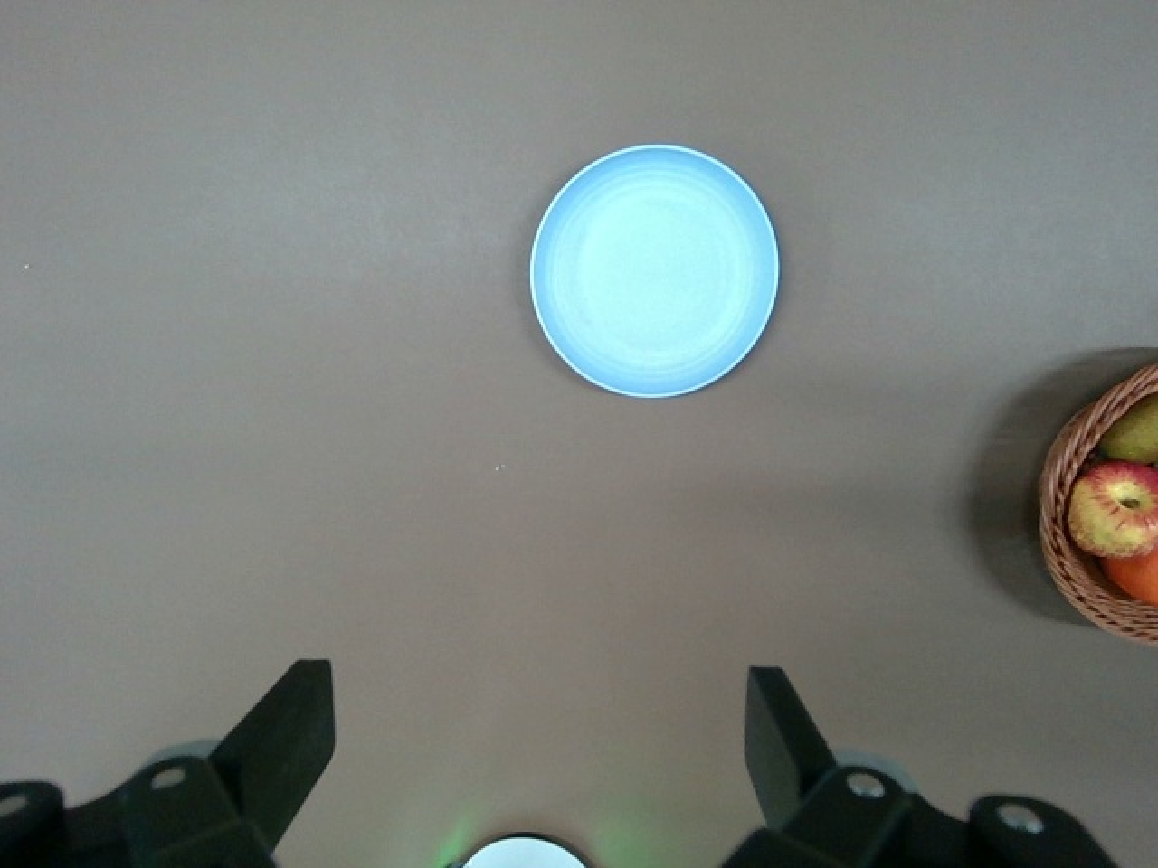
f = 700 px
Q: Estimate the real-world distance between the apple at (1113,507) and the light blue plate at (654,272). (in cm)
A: about 39.3 centimetres
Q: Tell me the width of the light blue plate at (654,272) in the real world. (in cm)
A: about 20.3 centimetres
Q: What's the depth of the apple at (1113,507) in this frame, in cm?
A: about 52.1 centimetres
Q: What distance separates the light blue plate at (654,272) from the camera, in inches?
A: about 22.9 inches
